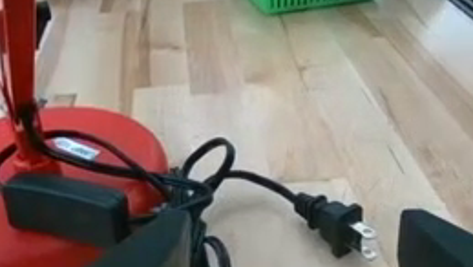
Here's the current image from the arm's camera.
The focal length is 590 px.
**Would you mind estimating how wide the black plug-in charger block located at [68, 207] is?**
I'd estimate 2.7 centimetres.

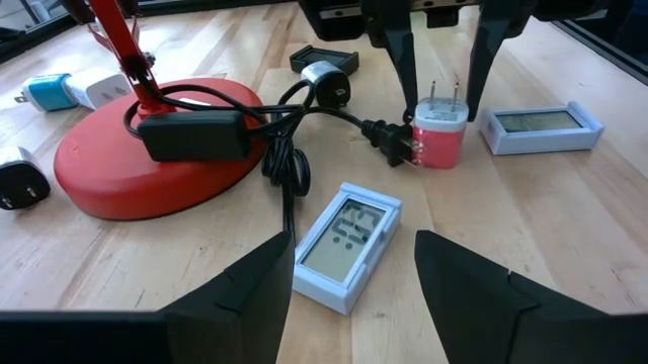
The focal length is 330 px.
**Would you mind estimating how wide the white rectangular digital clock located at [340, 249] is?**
I'd estimate 3.5 centimetres.

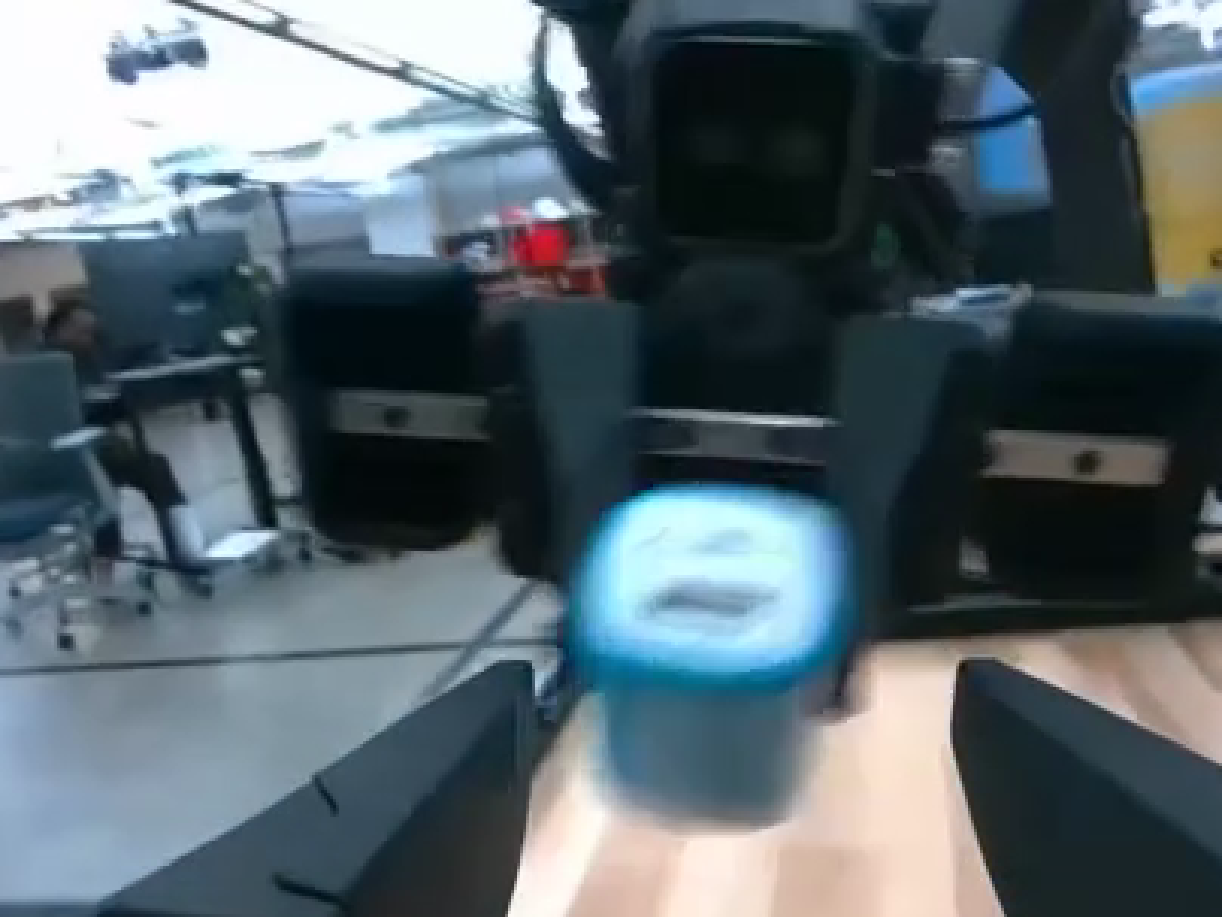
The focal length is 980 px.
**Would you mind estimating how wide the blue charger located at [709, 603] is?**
I'd estimate 3.2 centimetres.

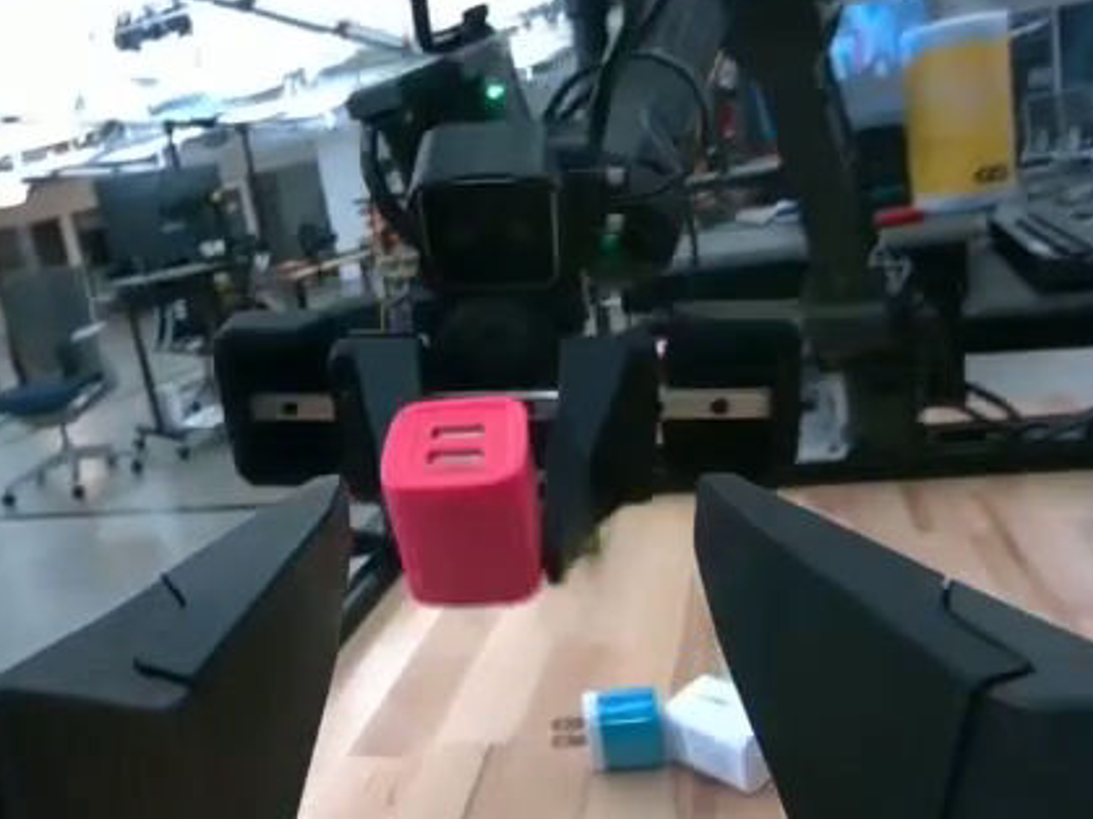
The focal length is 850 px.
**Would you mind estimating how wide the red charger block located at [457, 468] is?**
I'd estimate 3.2 centimetres.

